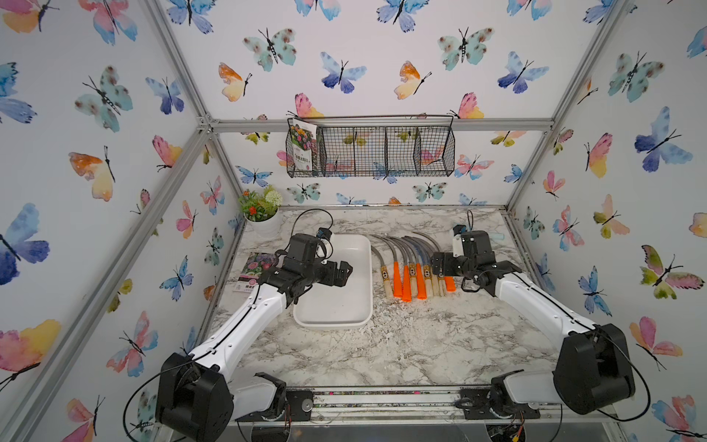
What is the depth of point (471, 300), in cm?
95.3
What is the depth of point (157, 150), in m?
0.77
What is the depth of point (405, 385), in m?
0.79
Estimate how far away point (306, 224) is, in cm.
118.3
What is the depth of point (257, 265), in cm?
104.0
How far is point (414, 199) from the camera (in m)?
1.26
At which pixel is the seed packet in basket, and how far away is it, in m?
(304, 135), 0.889 m
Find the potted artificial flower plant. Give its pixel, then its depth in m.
(261, 210), 1.026 m
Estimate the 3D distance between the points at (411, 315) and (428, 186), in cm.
57.1
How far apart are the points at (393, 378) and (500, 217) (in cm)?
81.4
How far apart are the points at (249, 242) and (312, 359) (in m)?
0.54
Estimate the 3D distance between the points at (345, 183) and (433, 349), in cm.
73.0
